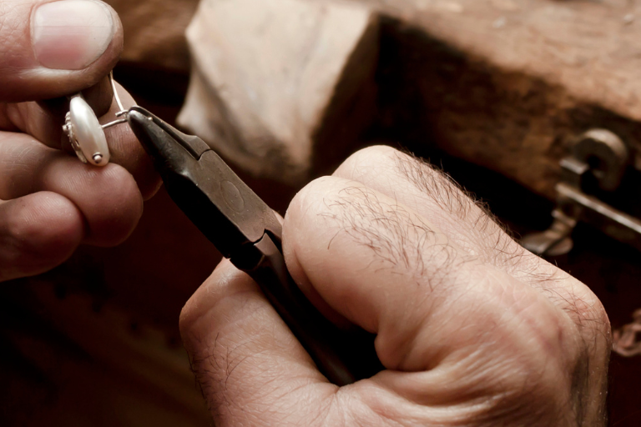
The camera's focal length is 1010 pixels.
Prompt: Is the distance from the camera to the spot at x=72, y=188 smaller than the distance from the camera to the spot at x=615, y=47?
Response: Yes.

Prompt: Is the silver jewelry piece seen at x=91, y=128 less than 40 cm out from the lens?
Response: Yes.

Prompt: How far away does the spot at x=54, y=61 sit from the point where this was shot? (Unit: cm)
Response: Roughly 18.8 cm.

Prompt: I want to know how far the spot at x=72, y=188 is from the silver jewelry piece seen at x=91, y=128. (Unit: cm)
Response: Roughly 1.9 cm.

Prompt: Find the depth of the spot at x=107, y=221. (Unit: cm)
Response: Roughly 20.0 cm.

Prompt: How much distance lies between the spot at x=615, y=47 and the spot at x=107, y=221, point to point? (Unit: cm)
Response: Roughly 15.5 cm.

